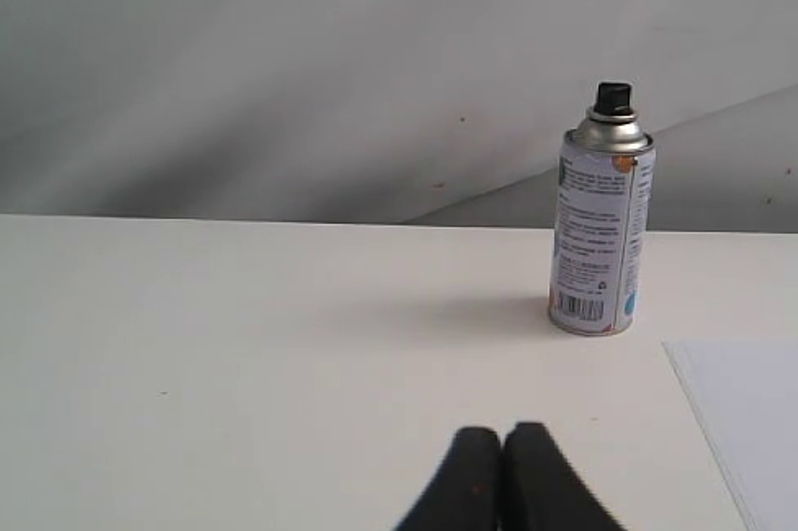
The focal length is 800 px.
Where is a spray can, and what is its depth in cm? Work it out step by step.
Pixel: (599, 239)
Endpoints: (587, 336), (615, 83)
Size in the image = sqrt((615 - 587)^2 + (336 - 83)^2) = 255 px
True size: about 16.6 cm
Depth = focal length * true size / size in the image = 800 * 16.6 / 255 = 52.1 cm
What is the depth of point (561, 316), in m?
0.551
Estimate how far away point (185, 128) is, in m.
0.735
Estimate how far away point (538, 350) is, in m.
0.532
